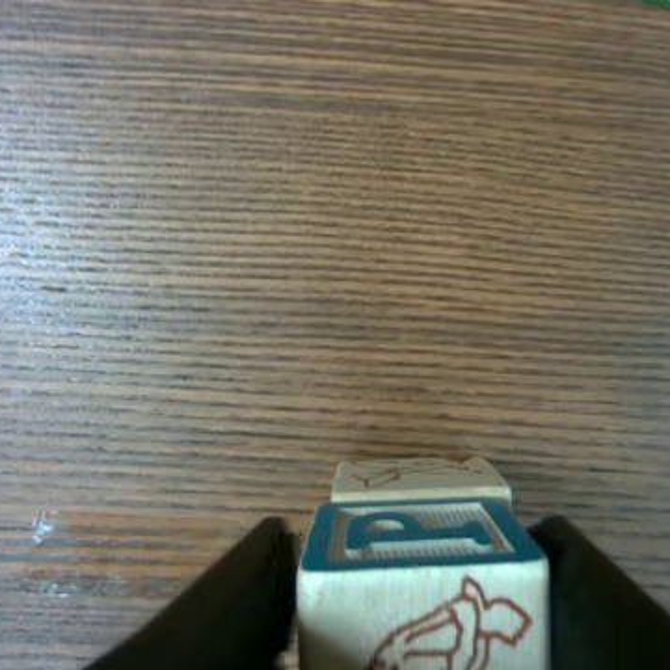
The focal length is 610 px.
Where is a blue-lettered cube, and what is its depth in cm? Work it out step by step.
Pixel: (421, 568)
Endpoints: (298, 584), (548, 584)
Span in pixels = 548 - 298 = 250 px
Physical span ≈ 2.9 cm
Distance from the camera = focal length × physical span / span in pixels = 610 × 2.9 / 250 = 7.1 cm
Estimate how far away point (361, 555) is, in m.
0.074
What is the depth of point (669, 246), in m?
0.134
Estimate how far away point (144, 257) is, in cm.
12.5
